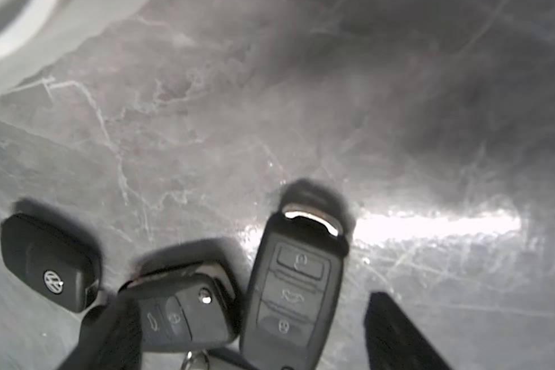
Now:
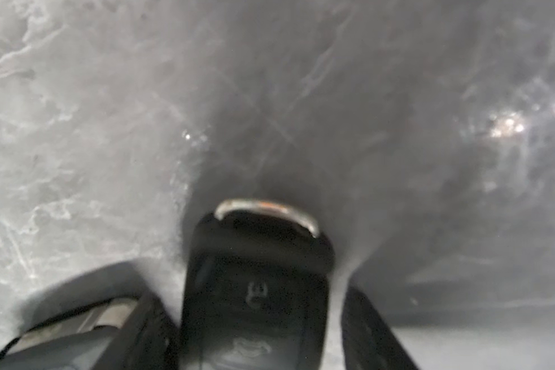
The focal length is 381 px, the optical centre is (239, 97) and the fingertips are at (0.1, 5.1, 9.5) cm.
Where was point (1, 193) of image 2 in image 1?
[146, 180]
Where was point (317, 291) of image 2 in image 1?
[336, 267]
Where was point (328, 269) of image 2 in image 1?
[344, 255]
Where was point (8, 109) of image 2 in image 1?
[166, 130]
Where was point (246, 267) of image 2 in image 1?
[296, 246]
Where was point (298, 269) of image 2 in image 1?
[326, 253]
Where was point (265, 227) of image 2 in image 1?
[310, 225]
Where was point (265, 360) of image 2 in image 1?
[299, 306]
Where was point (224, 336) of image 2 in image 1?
[277, 287]
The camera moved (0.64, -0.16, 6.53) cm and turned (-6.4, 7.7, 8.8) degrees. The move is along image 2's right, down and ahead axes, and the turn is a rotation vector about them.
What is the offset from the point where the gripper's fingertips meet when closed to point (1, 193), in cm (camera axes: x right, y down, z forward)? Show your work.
Match in image 1: (146, 180)
Lens distortion: small
With the camera's turn undone = (146, 180) rotated by (6.4, -7.7, -8.8) degrees = (103, 156)
Parallax in x = 103 − 1 = 102 px
Pixels from centre = 103 − 239 = -136 px
Depth = (focal length × move right − pixels from centre × move ahead) / parallax = (381 × 0.64 − (-136) × 6.53) / 102 = (243.84 − (-888.08)) / 102 = 1131.92 / 102 = 11.1 cm
Right of the camera ≈ -7.0 cm
Down from the camera ≈ 2.6 cm
From the fingertips = (right, down, depth) − fingertips = (-7.0, 2.6, 11.1) − (0.1, 5.1, 9.5) = (-7.1, -2.5, 1.6) cm
If I closed now, would that point be between the fingertips? no
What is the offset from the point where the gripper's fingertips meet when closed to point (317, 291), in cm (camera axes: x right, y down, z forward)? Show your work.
Match in image 1: (336, 267)
Lens distortion: small
With the camera's turn undone = (336, 267) rotated by (6.4, -7.7, -8.8) degrees = (300, 203)
Parallax in y = 203 − 291 = -88 px
Pixels from centre = 203 − 97 = 106 px
Depth = (focal length × move down − pixels from centre × move ahead) / parallax = (381 × (-0.16) − 106 × 6.53) / (-88) = (-60.96 − 692.18) / (-88) = -753.14 / (-88) = 8.6 cm
Right of the camera ≈ 1.7 cm
Down from the camera ≈ 4.1 cm
From the fingertips = (right, down, depth) − fingertips = (1.7, 4.1, 8.6) − (0.1, 5.1, 9.5) = (1.6, -1.0, -0.9) cm
If I closed now, would that point be between the fingertips? maybe
